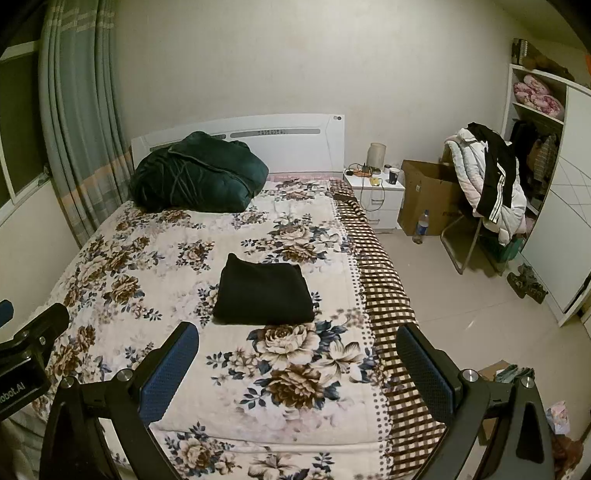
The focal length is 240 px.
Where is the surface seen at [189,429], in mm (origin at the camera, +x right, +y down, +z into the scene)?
(-276, 481, 408)

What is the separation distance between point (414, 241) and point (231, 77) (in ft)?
6.235

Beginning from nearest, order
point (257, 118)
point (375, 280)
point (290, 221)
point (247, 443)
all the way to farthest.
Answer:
1. point (247, 443)
2. point (375, 280)
3. point (290, 221)
4. point (257, 118)

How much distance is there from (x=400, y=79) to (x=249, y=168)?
1.372 meters

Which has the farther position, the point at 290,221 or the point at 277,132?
the point at 277,132

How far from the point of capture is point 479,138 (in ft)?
3.876

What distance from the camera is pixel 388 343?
2.099 ft

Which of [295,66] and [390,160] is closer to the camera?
[295,66]

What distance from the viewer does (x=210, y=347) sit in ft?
2.046

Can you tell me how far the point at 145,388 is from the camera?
0.060m

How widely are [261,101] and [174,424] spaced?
1.833 metres

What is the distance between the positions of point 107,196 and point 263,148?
1243mm

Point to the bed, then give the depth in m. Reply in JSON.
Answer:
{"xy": [383, 295], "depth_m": 0.783}

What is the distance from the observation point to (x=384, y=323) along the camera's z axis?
69.5 centimetres

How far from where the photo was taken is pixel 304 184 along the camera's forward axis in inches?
59.90

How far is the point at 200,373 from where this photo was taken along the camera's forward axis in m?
0.544

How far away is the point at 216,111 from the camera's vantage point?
1491mm

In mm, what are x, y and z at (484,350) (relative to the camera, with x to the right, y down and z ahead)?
(1130, 632, 941)
